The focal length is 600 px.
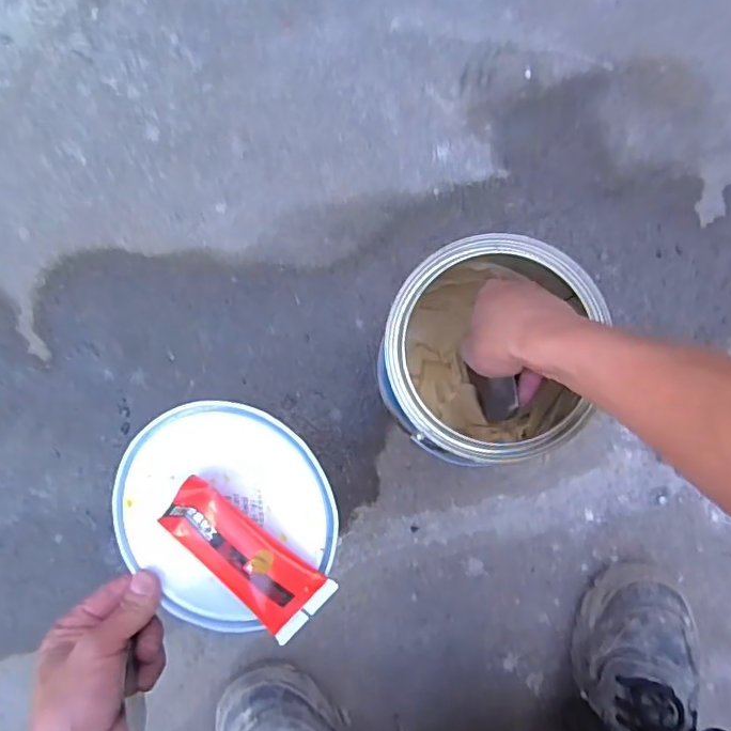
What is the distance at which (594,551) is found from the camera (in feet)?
1.82

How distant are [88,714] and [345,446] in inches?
11.15

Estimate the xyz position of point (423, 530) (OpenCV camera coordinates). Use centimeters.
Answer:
(5.5, 15.5, 55.7)

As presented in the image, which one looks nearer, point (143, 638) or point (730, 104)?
point (143, 638)

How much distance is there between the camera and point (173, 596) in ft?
1.33

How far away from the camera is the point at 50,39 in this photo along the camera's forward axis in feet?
1.90

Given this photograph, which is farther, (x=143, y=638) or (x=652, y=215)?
(x=652, y=215)

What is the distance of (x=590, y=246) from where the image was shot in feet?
1.88

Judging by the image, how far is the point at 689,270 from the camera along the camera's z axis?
57.6 centimetres

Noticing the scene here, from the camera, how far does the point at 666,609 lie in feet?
1.63

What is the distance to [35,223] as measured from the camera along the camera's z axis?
564 millimetres

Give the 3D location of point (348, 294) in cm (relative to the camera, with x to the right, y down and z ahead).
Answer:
(-1.6, -6.7, 57.2)

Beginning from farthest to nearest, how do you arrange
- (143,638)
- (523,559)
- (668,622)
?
(523,559)
(668,622)
(143,638)

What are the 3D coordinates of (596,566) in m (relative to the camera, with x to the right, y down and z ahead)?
(0.216, 0.188, 0.552)

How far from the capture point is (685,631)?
498mm

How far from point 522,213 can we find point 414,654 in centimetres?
42.8

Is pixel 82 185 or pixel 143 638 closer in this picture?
pixel 143 638

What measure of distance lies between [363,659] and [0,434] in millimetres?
389

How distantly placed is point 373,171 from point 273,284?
0.15 m

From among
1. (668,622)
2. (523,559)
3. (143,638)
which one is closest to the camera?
(143,638)

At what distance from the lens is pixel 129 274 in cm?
56.5

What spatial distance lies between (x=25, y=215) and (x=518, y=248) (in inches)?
17.67

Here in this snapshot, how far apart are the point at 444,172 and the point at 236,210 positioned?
202mm
